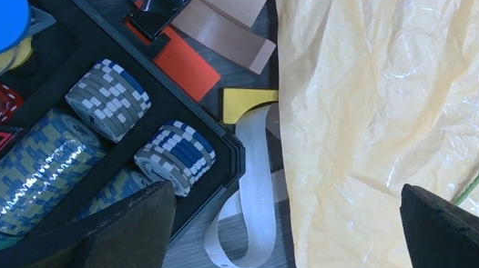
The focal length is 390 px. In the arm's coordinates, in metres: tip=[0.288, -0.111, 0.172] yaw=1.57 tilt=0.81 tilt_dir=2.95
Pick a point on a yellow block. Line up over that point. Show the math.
Yellow block: at (243, 99)
Where the gripper would land: (249, 150)
Offset right in the picture: about -0.005 m
Offset up in the picture: about 0.037 m
Picture right, in the arm's axes = (cos(yaw), sin(yaw)) = (cos(1.57), sin(1.57)) = (0.001, 1.000)
Picture up, in the arm's axes = (-sin(yaw), cos(yaw)) = (-1.000, 0.001)
Move = offset right * picture right + offset up * picture up = -0.005 * (0.001, 1.000) + 0.037 * (-1.000, 0.001) = (-0.037, -0.005) m
Goal = tip + move = (0.288, -0.111) + (-0.037, -0.005) = (0.251, -0.116) m
Distance to move = sqrt((-0.037)^2 + (-0.005)^2) = 0.037 m
Lined up already (within 0.02 m)? 0.037 >= 0.02, so no
